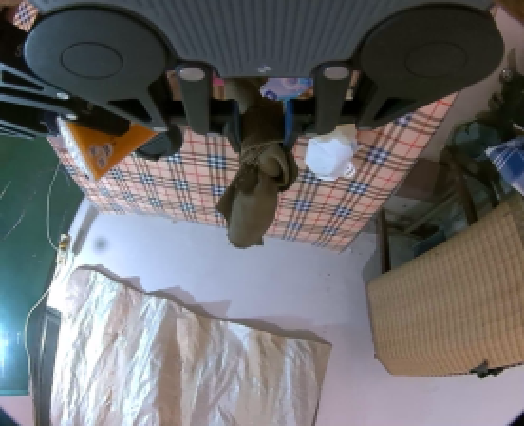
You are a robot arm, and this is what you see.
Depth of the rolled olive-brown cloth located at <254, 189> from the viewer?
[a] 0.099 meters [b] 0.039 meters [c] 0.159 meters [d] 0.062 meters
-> c
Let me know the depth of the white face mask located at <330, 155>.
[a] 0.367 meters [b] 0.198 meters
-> a
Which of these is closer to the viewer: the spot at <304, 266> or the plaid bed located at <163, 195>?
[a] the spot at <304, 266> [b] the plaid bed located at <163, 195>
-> b
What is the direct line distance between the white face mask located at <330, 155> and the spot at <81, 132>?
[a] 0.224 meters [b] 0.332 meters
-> b
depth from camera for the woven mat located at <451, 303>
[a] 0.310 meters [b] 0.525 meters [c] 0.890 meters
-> b
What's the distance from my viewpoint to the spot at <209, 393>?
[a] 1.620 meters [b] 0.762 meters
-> b
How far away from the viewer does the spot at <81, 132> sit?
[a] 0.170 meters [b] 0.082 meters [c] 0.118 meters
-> c
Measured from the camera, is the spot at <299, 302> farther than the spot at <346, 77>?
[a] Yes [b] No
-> a
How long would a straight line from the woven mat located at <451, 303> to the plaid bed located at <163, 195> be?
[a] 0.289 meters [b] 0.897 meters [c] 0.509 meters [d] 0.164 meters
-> b
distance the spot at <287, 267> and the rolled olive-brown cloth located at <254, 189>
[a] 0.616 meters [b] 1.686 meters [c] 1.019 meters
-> c
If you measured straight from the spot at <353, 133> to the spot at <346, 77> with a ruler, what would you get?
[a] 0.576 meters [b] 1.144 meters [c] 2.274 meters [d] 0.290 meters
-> d
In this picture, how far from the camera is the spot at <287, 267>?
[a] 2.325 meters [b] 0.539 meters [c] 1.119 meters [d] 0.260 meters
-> c
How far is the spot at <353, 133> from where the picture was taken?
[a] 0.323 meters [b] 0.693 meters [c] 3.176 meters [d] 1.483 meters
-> a
